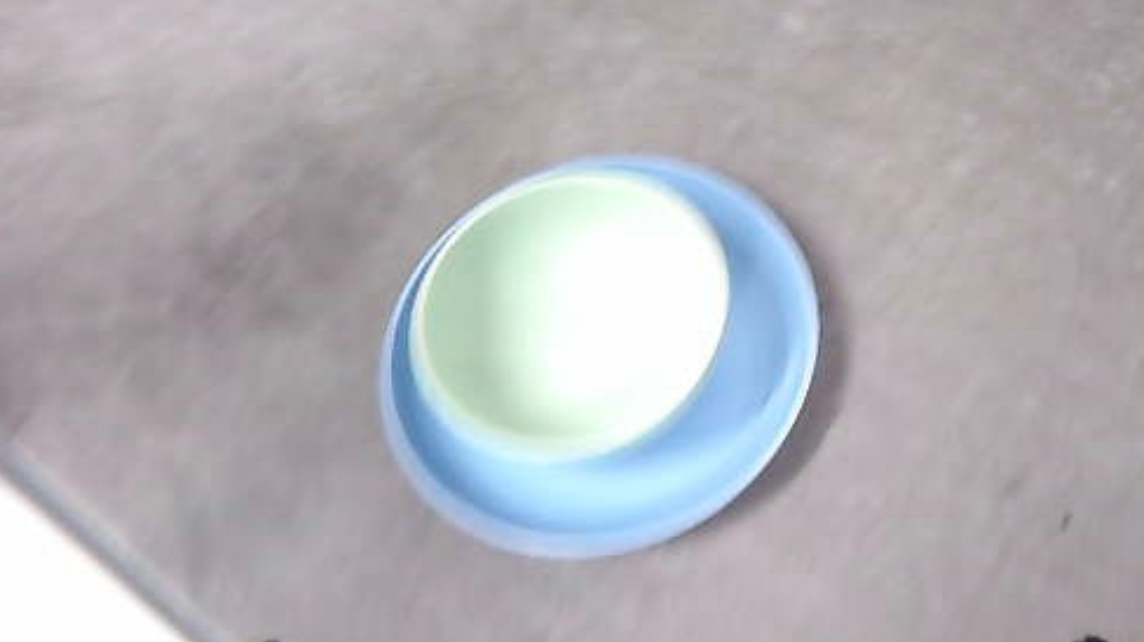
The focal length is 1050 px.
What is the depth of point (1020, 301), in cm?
47.4
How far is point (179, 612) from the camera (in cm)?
48.0
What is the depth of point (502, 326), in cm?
48.5
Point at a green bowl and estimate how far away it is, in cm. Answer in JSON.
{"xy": [570, 312], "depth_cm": 49.3}
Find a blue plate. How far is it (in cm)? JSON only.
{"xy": [627, 500], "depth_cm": 45.9}
